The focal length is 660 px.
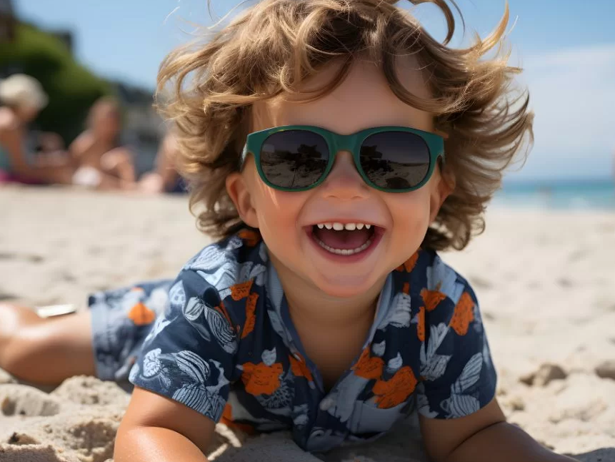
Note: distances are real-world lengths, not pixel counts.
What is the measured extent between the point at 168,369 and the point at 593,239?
4.95 meters

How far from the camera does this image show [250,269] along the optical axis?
6.27ft

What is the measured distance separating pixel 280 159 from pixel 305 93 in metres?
0.18

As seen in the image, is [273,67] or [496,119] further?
[496,119]

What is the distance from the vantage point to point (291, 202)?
170 cm

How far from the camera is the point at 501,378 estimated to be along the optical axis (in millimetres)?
2501

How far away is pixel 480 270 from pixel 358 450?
2.62 m

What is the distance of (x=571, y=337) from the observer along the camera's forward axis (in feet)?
9.55

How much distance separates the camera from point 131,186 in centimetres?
975

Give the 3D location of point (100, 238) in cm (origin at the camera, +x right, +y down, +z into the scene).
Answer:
(-166, 6, 521)

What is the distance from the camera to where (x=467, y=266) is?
15.0 ft

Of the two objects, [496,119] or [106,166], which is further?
[106,166]

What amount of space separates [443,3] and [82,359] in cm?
170

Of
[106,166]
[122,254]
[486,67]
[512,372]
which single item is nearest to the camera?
[486,67]

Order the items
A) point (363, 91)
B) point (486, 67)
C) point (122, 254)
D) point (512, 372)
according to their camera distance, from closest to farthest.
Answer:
point (363, 91), point (486, 67), point (512, 372), point (122, 254)

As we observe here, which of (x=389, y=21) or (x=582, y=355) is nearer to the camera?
(x=389, y=21)

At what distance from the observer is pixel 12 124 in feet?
27.3

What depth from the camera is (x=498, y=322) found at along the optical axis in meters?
3.21

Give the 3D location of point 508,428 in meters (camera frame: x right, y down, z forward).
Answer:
(0.54, 0.54, 1.83)

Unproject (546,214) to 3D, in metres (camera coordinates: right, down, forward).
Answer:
(3.24, -0.23, 9.12)

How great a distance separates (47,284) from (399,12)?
8.06 feet

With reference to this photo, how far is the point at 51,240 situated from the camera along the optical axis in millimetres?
4966

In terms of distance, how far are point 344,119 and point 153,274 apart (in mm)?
2497
